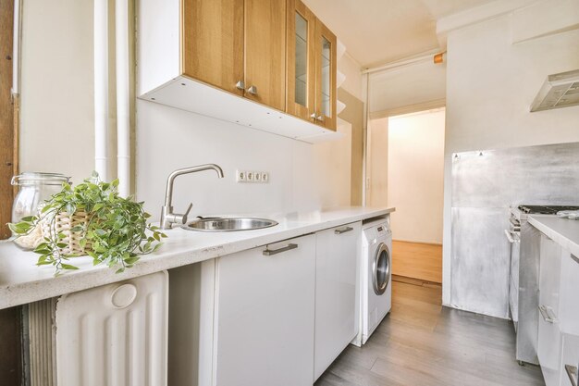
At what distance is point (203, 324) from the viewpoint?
83cm

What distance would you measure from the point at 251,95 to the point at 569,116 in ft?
8.05

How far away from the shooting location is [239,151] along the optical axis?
5.55 feet

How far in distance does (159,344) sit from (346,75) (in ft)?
9.93

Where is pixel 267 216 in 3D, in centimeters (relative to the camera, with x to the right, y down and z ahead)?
(-14, 14, 160)

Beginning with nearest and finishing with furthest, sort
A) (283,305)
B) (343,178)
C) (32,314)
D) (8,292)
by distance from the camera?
(8,292) → (32,314) → (283,305) → (343,178)

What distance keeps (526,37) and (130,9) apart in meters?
2.86

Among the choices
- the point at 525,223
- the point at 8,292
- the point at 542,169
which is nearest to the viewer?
the point at 8,292

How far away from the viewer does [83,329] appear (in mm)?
561

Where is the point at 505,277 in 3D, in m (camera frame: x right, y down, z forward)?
(1.82, 0.71, 2.15)

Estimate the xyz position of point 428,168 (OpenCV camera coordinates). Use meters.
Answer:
(2.89, -0.52, 5.31)

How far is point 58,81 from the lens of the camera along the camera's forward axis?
100 centimetres

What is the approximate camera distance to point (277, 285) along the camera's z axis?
39.9 inches

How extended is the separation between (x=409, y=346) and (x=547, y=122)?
2.06 meters

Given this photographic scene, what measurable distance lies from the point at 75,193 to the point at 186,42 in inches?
28.8

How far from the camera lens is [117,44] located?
113 cm

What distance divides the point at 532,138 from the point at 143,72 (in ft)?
9.22

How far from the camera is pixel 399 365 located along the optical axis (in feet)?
5.11

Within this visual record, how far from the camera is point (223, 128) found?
5.21ft

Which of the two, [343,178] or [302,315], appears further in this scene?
[343,178]

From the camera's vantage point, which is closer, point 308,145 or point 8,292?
point 8,292

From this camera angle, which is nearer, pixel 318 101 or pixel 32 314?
pixel 32 314

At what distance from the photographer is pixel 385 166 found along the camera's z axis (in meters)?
4.24
